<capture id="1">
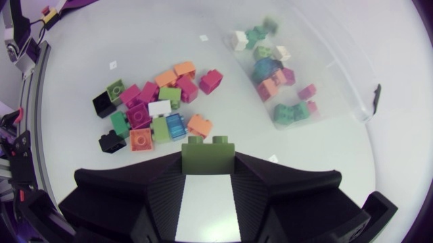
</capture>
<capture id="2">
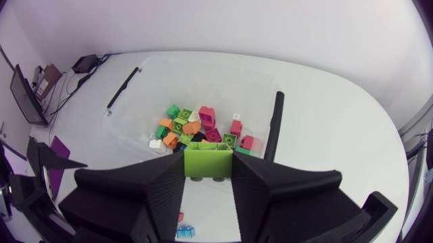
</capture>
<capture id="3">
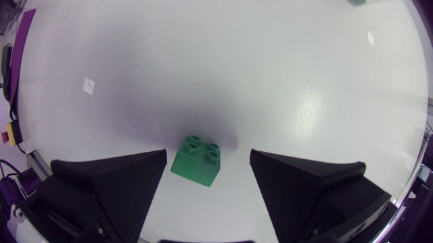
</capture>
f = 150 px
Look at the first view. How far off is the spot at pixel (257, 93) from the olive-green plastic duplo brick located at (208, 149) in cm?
21.9
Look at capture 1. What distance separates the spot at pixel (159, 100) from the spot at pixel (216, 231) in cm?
22.2
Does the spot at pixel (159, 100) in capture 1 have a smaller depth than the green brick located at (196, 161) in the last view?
no
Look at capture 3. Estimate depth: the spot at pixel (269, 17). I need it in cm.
10.5
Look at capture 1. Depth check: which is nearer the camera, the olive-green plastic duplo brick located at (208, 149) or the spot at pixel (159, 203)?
spot at pixel (159, 203)
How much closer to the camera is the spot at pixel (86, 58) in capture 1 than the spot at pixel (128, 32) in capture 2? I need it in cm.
33.7
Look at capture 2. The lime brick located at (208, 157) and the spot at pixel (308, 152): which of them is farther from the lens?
spot at pixel (308, 152)
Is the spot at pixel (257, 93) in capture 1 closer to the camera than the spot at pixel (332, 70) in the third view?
no
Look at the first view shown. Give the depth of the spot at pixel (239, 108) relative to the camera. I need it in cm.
26.3
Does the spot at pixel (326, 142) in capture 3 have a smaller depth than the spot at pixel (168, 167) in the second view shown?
no
